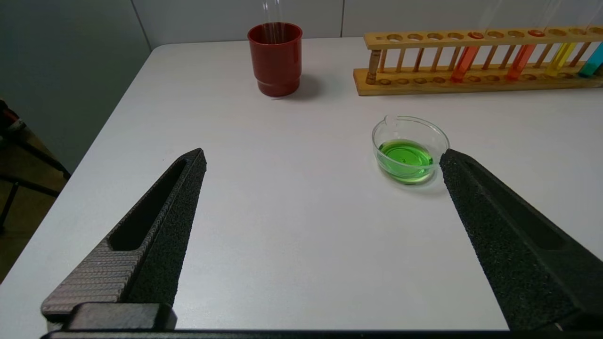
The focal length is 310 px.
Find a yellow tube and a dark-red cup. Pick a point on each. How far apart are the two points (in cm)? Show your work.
Yellow tube: pixel (566, 48), depth ≈ 45.6 cm
Dark-red cup: pixel (275, 57), depth ≈ 43.7 cm
Difference across the image ≈ 43.9 cm
Depth difference = 45.6 − 43.7 = 1.9 cm
Total distance = √(difference across the image² + depth difference²) = √(43.9² + 1.9²) = 43.9 cm
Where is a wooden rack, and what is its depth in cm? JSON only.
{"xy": [382, 80], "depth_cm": 49.4}
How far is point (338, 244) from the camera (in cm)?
30.9
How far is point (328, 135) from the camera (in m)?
0.423
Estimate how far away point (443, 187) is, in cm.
35.5
